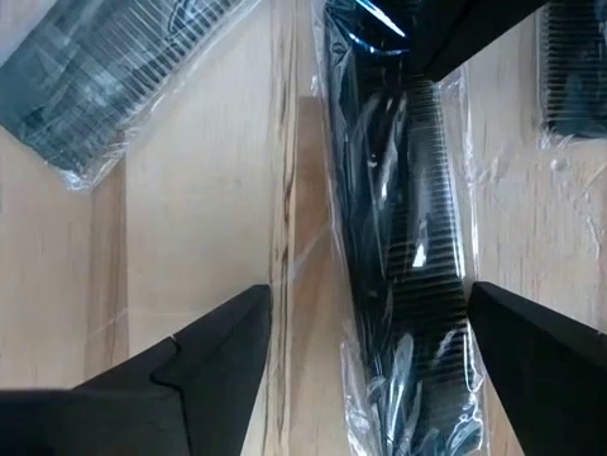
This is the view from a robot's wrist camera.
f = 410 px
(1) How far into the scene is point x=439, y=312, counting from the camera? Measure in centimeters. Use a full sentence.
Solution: The z-distance from the camera to point x=439, y=312 is 10.5 centimeters.
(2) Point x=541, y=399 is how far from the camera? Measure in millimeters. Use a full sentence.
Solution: The depth of point x=541, y=399 is 73 millimeters.
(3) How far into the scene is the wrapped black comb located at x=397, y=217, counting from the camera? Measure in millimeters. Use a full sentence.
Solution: The distance between the lens and the wrapped black comb located at x=397, y=217 is 106 millimeters.
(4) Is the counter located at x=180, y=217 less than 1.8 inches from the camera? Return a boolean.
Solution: false
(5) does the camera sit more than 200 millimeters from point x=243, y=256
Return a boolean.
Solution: false
